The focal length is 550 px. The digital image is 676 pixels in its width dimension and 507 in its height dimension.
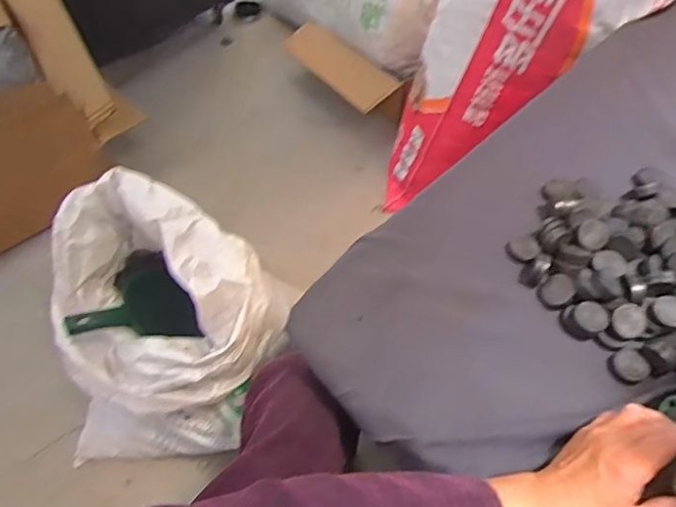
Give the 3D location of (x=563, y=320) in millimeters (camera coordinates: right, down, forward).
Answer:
(231, 68, 554)

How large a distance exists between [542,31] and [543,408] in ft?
2.134

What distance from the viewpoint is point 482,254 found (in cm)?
60.6

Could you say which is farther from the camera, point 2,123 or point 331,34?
point 331,34

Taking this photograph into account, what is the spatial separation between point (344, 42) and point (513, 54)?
23.97 inches

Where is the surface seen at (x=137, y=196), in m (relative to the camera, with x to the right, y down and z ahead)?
(-0.287, -0.082, 0.800)

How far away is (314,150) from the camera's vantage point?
142.4 centimetres

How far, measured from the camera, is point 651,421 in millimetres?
435

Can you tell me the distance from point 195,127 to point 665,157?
1172 mm

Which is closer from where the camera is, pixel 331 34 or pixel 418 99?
pixel 418 99

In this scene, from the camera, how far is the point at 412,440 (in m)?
0.500

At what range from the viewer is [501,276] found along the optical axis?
23.34 inches

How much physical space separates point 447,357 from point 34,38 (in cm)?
109.0

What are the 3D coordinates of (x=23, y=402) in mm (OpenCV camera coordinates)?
(-569, 270, 1024)

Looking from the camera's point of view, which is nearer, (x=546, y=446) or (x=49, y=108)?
(x=546, y=446)

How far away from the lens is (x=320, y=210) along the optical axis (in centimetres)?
132.1

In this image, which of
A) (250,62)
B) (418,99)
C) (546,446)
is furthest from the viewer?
(250,62)

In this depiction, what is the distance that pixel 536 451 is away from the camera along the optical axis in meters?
0.487

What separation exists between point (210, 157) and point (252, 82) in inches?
11.96

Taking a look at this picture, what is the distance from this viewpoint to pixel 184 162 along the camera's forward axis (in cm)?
142.8

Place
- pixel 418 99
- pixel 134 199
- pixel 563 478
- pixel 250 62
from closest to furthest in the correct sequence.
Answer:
1. pixel 563 478
2. pixel 134 199
3. pixel 418 99
4. pixel 250 62

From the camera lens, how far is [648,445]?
0.416m

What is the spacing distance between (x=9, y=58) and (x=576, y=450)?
4.428 feet
